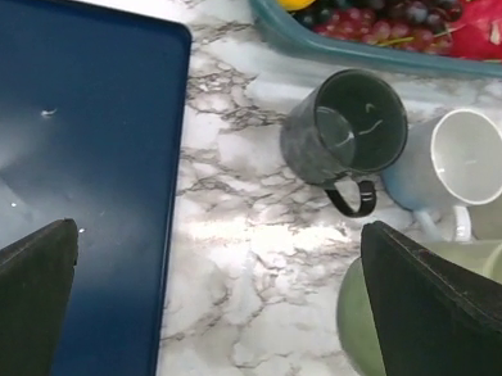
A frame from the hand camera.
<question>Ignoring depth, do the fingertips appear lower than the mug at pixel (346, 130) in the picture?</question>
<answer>yes</answer>
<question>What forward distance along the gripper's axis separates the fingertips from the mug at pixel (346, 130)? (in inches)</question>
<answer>10.5 in</answer>
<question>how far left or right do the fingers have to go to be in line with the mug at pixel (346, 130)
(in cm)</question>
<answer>right: 11.1 cm</answer>
